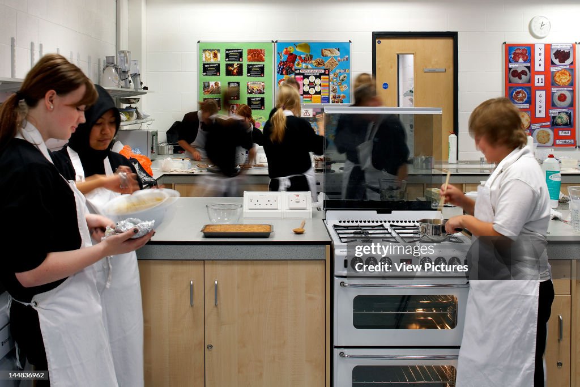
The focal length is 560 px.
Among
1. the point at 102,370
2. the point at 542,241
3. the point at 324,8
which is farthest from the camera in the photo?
the point at 324,8

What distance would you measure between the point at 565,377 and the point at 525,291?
707mm

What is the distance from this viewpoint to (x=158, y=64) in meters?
6.25

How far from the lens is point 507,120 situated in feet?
6.85

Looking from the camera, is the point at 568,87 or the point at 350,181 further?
the point at 568,87

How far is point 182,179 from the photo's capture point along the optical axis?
5055mm

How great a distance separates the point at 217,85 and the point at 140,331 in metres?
4.38

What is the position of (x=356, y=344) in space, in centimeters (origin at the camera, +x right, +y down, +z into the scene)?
(29, 66, 245)

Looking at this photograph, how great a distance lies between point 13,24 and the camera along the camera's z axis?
3.71 m

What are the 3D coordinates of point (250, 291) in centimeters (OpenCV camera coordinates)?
(-18, 44, 250)

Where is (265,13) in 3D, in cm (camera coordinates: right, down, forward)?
(-27, -197, 616)

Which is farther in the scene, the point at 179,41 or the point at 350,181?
the point at 179,41

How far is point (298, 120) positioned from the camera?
13.6 feet

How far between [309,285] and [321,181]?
218cm

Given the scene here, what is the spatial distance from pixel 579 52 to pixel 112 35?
16.5ft

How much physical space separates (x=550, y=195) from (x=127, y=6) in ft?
15.5

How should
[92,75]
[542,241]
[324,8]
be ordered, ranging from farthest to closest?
[324,8]
[92,75]
[542,241]

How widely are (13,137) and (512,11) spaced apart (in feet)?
19.3

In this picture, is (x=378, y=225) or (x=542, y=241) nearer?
(x=542, y=241)

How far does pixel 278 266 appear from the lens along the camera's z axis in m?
2.49

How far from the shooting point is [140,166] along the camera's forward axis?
273cm

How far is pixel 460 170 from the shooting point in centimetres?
523

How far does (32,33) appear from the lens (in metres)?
4.00
